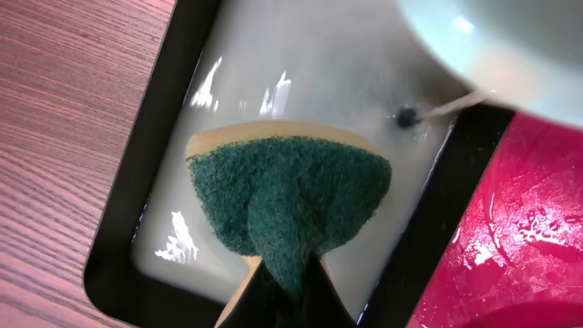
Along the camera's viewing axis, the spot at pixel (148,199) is twenty centimetres out.
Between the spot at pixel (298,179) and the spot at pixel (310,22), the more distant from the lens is the spot at pixel (310,22).
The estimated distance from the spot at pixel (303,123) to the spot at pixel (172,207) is eleven centimetres.
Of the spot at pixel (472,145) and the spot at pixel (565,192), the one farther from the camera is the spot at pixel (565,192).
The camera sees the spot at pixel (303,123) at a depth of twenty centimetres.
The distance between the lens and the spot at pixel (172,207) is twenty centimetres.
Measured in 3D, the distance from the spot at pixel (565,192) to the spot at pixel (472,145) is nine centimetres.
